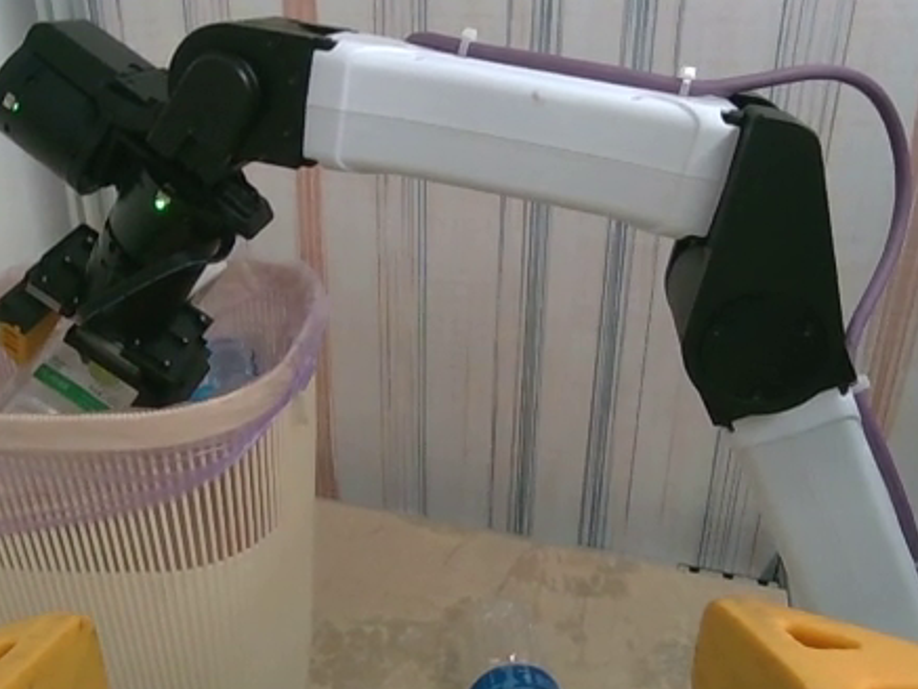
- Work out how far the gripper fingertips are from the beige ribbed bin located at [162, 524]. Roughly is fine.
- 36 centimetres.
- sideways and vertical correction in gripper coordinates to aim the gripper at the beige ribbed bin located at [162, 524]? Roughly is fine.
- Left 12 centimetres / down 20 centimetres.
